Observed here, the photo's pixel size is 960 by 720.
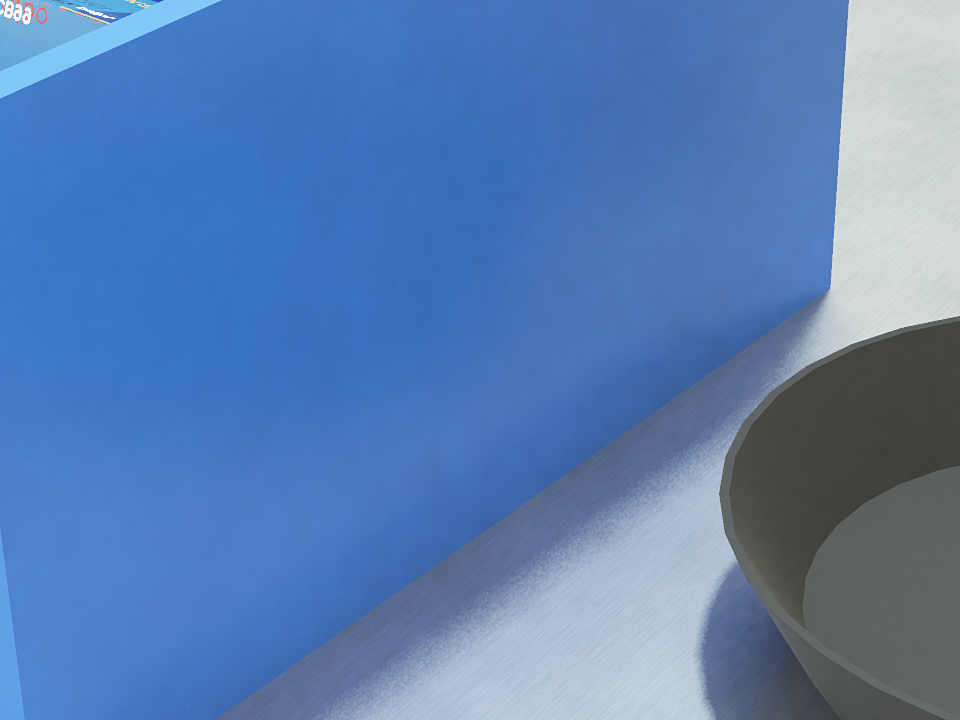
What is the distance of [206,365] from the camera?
28.07 inches

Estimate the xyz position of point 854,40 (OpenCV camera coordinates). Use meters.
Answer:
(0.170, -0.145, 1.185)

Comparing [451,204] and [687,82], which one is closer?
[451,204]

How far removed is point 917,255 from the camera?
100.9cm

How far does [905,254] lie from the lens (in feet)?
3.312

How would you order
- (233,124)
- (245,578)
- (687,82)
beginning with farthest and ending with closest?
(687,82) > (245,578) > (233,124)

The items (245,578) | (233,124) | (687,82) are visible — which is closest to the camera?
(233,124)

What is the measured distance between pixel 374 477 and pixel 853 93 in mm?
423

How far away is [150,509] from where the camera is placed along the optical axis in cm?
71.4

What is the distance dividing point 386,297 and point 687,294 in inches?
6.66

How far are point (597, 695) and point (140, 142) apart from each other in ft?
0.742

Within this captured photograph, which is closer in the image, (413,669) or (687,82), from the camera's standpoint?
(413,669)

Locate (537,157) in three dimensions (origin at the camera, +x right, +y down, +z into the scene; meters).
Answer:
(0.018, -0.062, 0.806)

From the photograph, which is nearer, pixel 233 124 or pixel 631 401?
pixel 233 124

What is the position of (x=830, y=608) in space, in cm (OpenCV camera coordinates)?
(10.8, 7.7, 80.5)

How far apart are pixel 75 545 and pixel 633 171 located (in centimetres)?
24.9

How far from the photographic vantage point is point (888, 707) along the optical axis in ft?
2.334

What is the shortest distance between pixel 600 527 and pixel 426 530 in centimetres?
6.3

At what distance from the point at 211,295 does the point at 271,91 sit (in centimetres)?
5.7

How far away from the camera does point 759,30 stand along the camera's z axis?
886 mm

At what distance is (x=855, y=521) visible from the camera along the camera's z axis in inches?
33.30

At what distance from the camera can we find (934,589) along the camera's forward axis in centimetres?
81.3

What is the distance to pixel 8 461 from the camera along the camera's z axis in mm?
664
